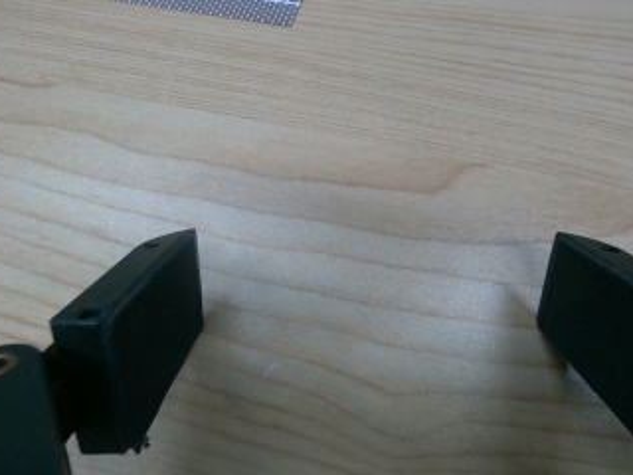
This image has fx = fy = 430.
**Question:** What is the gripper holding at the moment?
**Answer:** The gripper isn't holding anything.

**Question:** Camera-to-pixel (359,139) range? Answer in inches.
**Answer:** 6.5 inches

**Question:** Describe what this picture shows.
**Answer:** Two black gripper fingers are spread apart over a light wooden surface with visible grain, and part of a grey patterned item shows at the top edge.

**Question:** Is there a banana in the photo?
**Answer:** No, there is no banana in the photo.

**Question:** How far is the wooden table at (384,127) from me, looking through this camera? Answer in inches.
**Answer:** 6.5 inches

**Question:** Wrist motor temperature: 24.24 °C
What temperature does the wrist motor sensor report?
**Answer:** The wrist motor sensor reports 24.24 °C.

